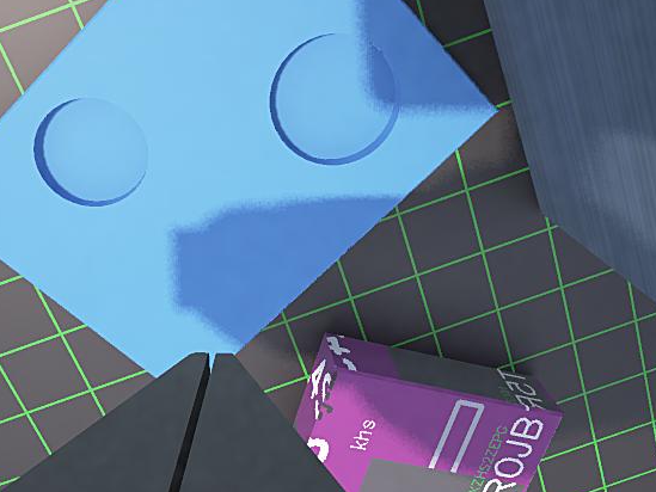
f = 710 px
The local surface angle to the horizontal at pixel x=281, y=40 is 0 degrees.
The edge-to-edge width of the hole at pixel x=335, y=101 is 0.030 m.
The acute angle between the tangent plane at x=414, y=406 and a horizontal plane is 0 degrees.
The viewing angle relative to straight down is 24 degrees.
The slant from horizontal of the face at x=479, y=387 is 90 degrees.
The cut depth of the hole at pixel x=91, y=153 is 0.004 m.
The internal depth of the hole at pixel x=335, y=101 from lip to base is 0.005 m.
